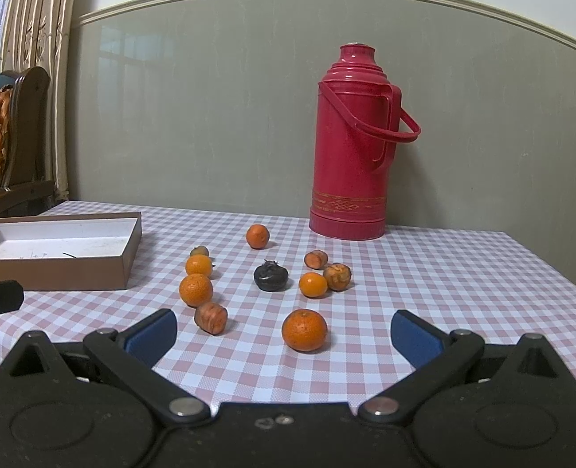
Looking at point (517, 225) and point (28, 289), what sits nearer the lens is point (28, 289).
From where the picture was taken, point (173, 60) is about sixty-eight centimetres away.
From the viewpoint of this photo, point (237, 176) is seventy-five centimetres away.
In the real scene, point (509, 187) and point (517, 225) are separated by ten centimetres, point to point.
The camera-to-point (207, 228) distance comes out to sixty-two centimetres.
